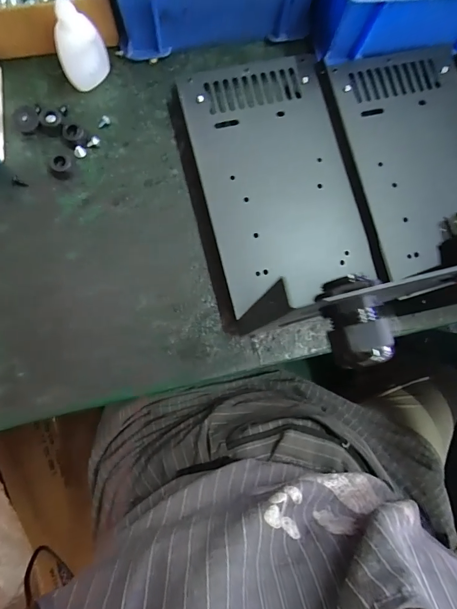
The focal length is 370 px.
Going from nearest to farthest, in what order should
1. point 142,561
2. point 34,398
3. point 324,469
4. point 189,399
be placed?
point 142,561 → point 34,398 → point 324,469 → point 189,399

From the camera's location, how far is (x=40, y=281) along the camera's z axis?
35.3cm

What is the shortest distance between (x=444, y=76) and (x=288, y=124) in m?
0.18

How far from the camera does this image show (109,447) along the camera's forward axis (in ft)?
1.52

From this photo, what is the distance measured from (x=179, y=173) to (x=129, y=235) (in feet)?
0.27

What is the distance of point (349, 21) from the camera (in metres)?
0.36

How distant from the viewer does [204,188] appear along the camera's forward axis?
0.35 meters

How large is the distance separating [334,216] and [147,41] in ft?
0.83

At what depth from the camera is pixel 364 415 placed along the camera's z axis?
21.19 inches

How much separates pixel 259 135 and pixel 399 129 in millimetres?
148

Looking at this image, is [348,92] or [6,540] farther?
[6,540]

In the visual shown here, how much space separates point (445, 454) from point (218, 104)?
22.83 inches

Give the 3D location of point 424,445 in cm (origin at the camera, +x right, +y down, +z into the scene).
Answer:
(27.7, 19.9, 52.8)

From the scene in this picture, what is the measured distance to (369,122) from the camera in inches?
15.14

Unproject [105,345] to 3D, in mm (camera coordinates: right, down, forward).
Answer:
(-114, 38, 349)

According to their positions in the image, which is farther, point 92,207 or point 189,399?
point 189,399

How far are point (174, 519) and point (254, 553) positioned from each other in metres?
0.07

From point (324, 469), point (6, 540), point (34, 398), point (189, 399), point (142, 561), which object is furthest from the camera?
point (6, 540)

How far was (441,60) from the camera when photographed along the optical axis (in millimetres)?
392

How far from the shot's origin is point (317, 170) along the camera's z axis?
0.37m

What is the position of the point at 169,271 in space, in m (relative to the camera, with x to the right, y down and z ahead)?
(-0.057, -0.032, 0.361)

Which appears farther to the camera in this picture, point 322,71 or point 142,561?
point 322,71

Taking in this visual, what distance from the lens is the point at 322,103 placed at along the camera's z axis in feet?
1.25
